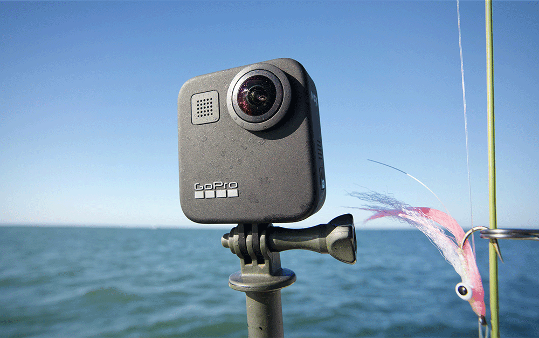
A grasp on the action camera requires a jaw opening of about 6.2 cm.
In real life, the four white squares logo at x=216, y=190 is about 1.9 cm long.
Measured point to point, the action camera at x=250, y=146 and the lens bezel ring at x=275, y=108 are 1.9 cm apart.
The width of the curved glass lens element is 1.8 cm.
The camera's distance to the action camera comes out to 15.3 cm.
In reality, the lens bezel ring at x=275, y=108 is 2.9 cm wide.
